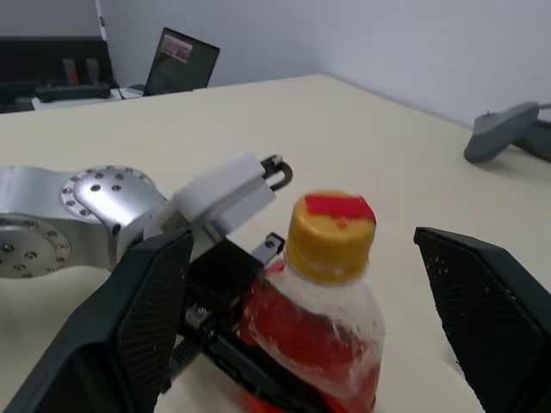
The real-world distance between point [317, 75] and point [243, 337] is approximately 85 centimetres.
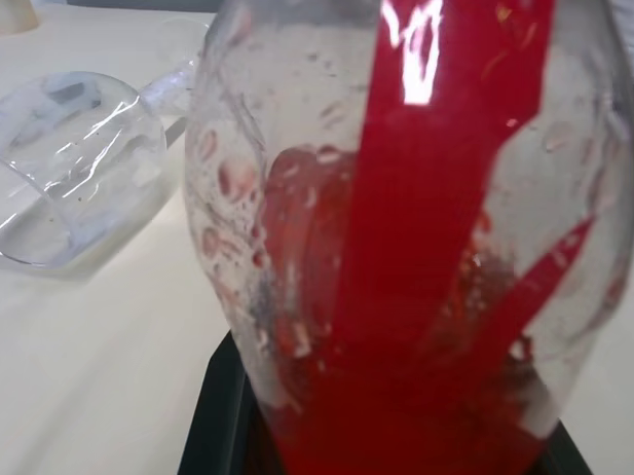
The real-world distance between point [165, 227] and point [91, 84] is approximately 7 centimetres.
